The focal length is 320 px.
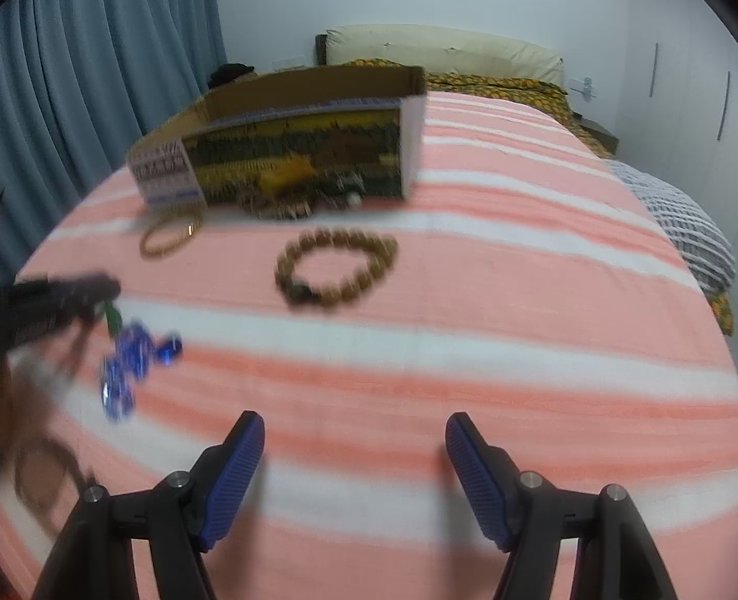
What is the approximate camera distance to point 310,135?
216 mm

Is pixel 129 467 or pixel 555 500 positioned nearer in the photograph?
pixel 555 500

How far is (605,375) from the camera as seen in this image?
13.8 centimetres

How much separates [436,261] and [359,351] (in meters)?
0.082

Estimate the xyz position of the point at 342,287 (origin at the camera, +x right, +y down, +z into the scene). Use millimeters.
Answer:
(-16, -7, 184)

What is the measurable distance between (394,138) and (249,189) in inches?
5.26

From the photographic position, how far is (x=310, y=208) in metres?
0.247

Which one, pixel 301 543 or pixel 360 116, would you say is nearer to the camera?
pixel 301 543

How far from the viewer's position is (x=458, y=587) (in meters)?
0.081

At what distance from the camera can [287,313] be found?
0.587ft

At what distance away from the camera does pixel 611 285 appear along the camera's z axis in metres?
0.182

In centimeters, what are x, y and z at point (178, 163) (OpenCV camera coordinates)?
(-17.3, -13.2, 23.8)

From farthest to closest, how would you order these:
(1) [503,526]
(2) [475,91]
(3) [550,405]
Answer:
(2) [475,91] → (3) [550,405] → (1) [503,526]

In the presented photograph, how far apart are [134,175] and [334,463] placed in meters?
0.331

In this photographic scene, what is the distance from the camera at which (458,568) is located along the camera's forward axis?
0.086 metres

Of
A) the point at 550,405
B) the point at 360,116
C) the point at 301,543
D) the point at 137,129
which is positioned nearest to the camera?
the point at 301,543

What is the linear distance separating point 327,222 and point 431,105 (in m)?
0.417

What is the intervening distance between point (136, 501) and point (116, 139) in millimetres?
1847

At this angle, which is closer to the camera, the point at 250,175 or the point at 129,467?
the point at 129,467

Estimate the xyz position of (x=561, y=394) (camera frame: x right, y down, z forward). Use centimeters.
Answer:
(9.8, 4.5, 13.4)

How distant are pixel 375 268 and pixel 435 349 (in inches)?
2.46

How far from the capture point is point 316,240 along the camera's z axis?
217mm

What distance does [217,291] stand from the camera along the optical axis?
0.642 feet
